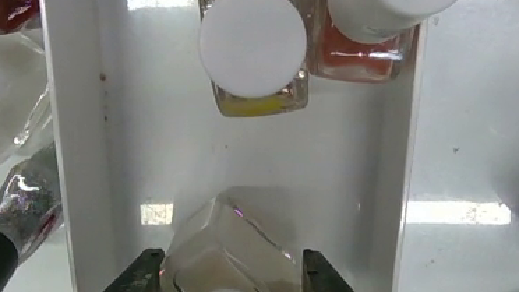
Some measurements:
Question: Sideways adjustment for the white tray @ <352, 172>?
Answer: 33 millimeters to the right

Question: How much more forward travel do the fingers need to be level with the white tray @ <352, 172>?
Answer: About 23 millimeters

